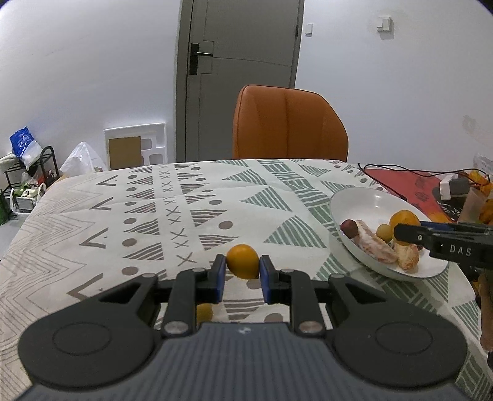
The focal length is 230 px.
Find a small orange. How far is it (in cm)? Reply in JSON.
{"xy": [242, 258], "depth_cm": 14.7}
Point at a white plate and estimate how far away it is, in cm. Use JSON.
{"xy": [373, 206], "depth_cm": 35.1}
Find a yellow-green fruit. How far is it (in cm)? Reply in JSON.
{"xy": [384, 233], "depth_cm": 28.7}
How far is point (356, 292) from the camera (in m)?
0.082
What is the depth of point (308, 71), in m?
1.402
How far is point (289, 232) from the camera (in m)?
0.299
